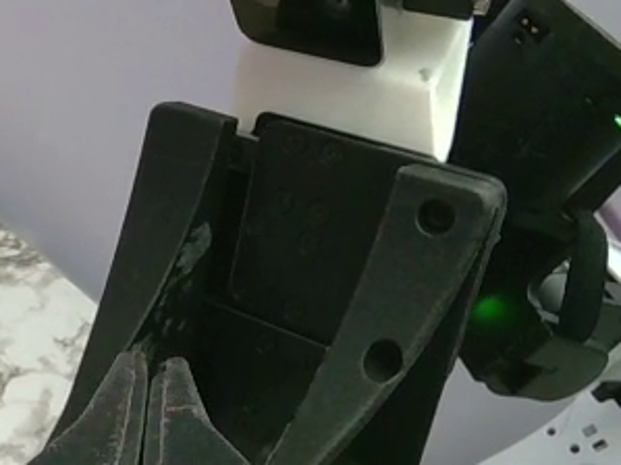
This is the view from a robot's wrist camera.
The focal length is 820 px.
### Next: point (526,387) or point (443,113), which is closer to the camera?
point (443,113)

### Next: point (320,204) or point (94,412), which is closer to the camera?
point (94,412)

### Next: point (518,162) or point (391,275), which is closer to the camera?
point (391,275)

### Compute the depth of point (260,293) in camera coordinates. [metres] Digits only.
0.210

